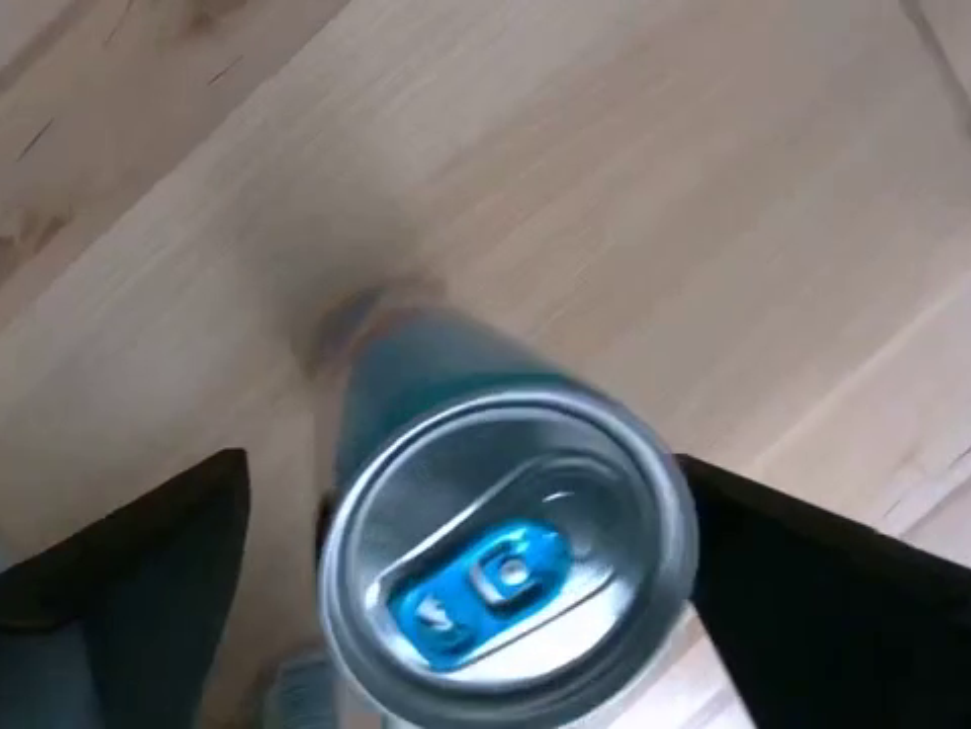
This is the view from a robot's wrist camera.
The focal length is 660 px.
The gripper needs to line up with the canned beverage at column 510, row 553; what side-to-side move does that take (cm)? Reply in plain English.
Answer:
It's 0.3 centimetres to the right.
